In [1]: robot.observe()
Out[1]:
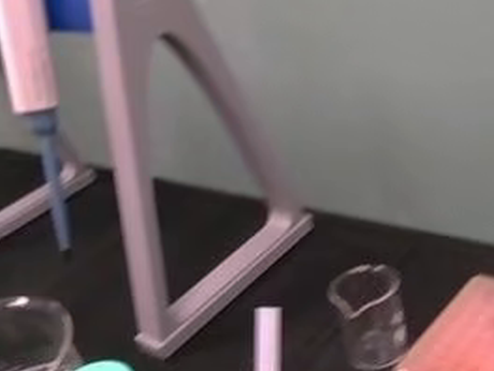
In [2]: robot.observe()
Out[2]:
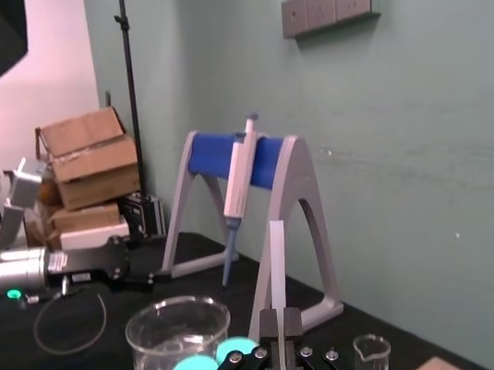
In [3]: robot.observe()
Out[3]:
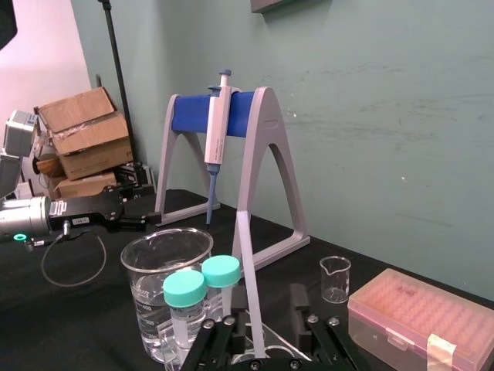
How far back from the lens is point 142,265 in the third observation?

The camera is 336 mm from point 142,265 in the third observation.

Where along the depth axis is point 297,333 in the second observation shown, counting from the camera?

It's roughly 153 mm from the lens.

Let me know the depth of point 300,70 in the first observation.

Looks like 888 mm.

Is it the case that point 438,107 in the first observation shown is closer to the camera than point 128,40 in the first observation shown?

Nope.

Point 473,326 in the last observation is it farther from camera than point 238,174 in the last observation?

Nope.

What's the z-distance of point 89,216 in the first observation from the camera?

Its depth is about 683 mm.

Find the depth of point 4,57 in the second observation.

1146 mm, roughly.

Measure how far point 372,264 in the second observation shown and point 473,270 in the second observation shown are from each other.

221 mm

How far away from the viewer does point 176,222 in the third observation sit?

674 mm or so.

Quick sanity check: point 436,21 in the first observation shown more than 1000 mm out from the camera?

Nope.

